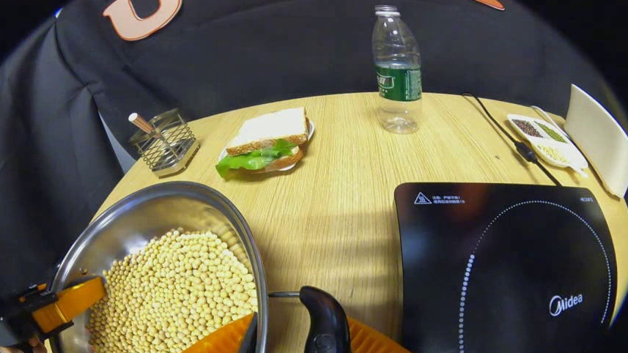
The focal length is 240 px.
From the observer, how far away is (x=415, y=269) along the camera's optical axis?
0.12 meters

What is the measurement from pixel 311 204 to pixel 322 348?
0.17 m

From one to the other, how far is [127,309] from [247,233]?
0.18 metres

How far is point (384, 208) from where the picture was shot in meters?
0.22

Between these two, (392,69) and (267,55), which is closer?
(392,69)

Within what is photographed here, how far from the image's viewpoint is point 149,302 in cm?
15.0

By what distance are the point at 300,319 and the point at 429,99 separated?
48.7 cm

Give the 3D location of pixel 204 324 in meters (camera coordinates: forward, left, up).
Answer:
(0.132, 0.084, -0.127)

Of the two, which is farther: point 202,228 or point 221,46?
point 221,46

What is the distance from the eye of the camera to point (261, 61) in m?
0.51

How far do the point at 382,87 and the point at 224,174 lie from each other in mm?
245

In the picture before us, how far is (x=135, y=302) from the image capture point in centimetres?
14.9

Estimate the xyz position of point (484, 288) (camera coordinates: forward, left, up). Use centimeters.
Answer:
(10.0, -10.8, -6.9)

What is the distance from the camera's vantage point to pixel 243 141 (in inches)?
11.30

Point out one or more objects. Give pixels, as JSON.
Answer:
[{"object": "induction cooktop", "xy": [508, 277]}, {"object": "water bottle", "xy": [396, 71]}]

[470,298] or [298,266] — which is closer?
[470,298]

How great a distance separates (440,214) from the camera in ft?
0.49

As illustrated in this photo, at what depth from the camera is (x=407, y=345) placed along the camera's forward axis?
87mm
